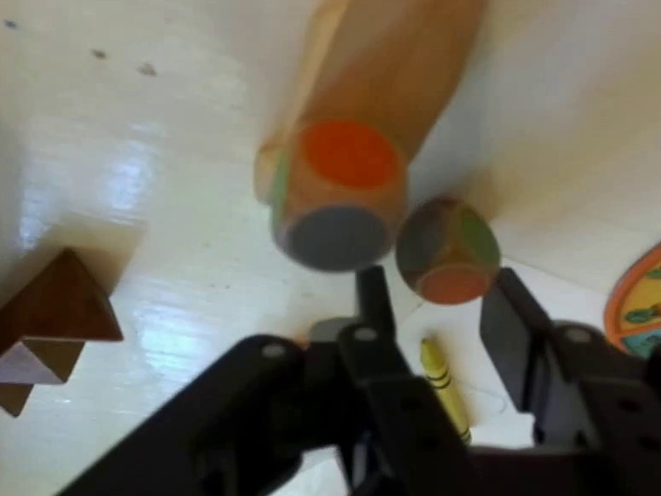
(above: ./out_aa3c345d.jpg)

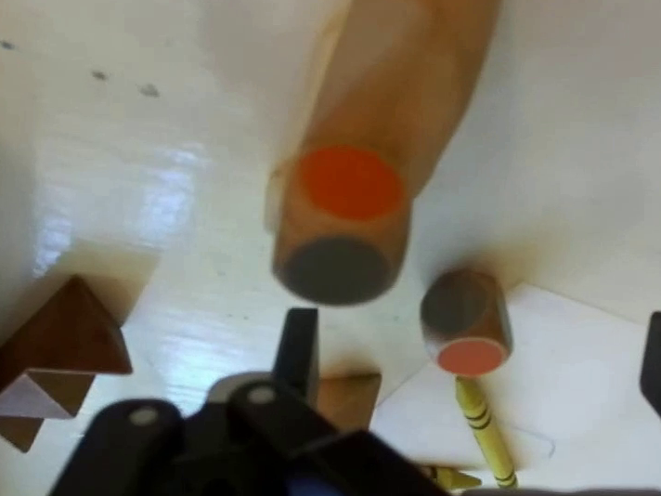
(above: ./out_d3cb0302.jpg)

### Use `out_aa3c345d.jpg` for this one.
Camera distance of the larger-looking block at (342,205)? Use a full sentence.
Judging by eye, the larger-looking block at (342,205) is 92 mm from the camera.

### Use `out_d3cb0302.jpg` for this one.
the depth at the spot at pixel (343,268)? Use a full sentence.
The range from the camera to the spot at pixel (343,268) is 99 mm.

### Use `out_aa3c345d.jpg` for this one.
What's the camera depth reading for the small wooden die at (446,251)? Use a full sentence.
Judging by eye, the small wooden die at (446,251) is 138 mm from the camera.

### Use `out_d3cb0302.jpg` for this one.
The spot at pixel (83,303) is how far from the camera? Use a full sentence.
The depth of the spot at pixel (83,303) is 176 mm.

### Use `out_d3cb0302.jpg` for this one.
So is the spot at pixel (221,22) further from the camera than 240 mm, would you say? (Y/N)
N.

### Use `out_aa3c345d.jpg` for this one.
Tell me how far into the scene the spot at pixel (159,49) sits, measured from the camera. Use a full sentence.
The picture puts the spot at pixel (159,49) at a depth of 119 mm.

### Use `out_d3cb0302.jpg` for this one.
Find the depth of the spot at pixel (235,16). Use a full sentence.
The camera sees the spot at pixel (235,16) at a depth of 118 mm.

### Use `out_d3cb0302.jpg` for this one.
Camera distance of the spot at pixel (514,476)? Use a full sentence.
The spot at pixel (514,476) has a depth from the camera of 250 mm.

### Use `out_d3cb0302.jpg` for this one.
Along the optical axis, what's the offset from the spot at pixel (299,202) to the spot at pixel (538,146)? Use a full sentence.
Along the optical axis, the spot at pixel (538,146) lies beyond the spot at pixel (299,202) by 39 mm.

